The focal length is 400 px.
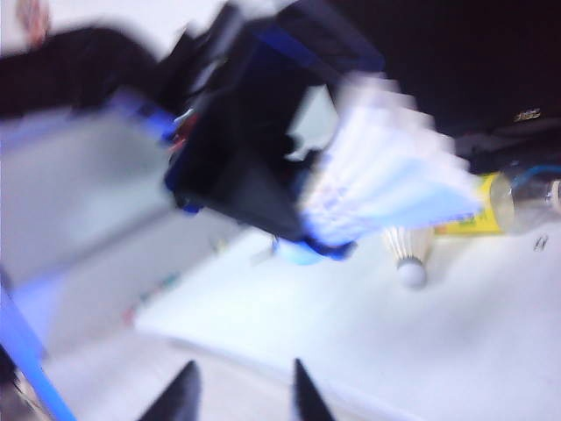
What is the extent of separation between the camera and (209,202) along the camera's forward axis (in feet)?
0.667

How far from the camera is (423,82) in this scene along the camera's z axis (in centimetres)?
51.5

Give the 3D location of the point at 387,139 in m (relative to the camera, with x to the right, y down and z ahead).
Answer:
(0.036, -0.025, 0.140)

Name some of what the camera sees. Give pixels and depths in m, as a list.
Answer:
- held ball [386, 193]: 0.144 m

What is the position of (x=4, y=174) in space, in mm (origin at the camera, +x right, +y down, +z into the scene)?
(-540, -66, 769)

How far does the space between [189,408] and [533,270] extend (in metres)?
0.355

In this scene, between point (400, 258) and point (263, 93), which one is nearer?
point (263, 93)

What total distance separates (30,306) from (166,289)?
0.947ft

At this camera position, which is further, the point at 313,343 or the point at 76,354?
the point at 76,354

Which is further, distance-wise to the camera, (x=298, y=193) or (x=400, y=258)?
(x=400, y=258)

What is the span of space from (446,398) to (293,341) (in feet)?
0.542

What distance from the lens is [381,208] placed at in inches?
5.79

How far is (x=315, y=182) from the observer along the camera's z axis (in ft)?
0.547

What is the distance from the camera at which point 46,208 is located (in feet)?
2.644

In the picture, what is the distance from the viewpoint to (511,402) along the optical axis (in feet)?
0.807

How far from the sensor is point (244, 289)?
1.837 ft

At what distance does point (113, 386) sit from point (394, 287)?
0.427 metres

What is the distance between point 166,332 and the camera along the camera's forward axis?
0.547 m
